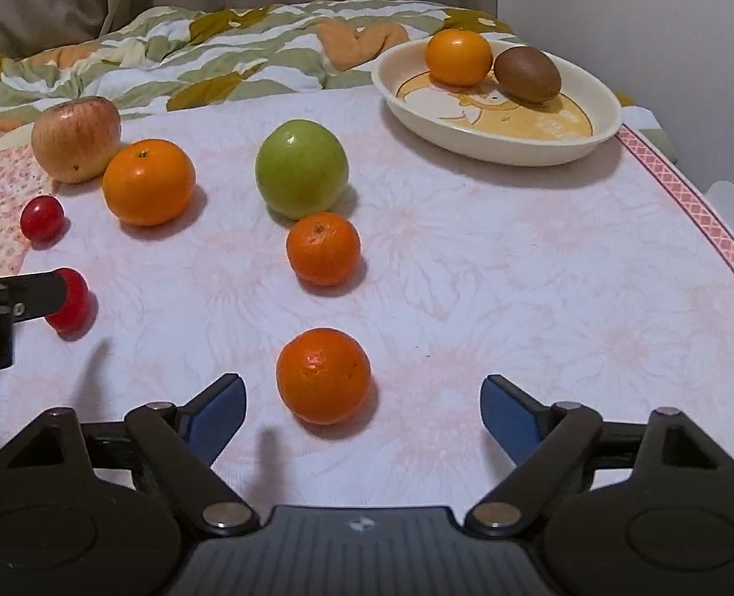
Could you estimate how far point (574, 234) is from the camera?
253mm

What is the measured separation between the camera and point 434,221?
0.26m

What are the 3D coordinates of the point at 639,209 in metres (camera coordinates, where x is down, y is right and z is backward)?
(-0.058, 0.185, -0.268)

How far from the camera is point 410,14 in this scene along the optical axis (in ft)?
3.27

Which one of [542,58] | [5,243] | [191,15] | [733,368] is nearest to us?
[733,368]

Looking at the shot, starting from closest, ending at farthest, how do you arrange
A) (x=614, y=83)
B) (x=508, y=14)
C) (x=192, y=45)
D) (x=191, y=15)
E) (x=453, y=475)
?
(x=453, y=475)
(x=614, y=83)
(x=192, y=45)
(x=191, y=15)
(x=508, y=14)

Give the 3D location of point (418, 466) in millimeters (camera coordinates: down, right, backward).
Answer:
(65, 20, -170)

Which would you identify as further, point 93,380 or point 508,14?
point 508,14

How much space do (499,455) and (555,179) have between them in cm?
19.8

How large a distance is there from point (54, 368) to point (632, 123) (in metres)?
0.67

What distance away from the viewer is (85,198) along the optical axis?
0.912 ft

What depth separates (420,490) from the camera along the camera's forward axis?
0.16 m

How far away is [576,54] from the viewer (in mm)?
921

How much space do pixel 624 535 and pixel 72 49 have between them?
129.0cm

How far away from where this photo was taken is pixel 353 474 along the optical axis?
0.551 feet

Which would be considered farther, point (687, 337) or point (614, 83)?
point (614, 83)

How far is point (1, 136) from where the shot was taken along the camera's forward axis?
651mm

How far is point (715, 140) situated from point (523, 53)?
559mm

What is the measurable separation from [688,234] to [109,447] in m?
0.32

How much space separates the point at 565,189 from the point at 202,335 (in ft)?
0.78

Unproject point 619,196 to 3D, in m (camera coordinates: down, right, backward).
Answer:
(-0.068, 0.173, -0.277)

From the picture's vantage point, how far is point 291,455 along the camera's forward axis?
0.566 ft

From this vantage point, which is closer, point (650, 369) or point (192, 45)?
point (650, 369)
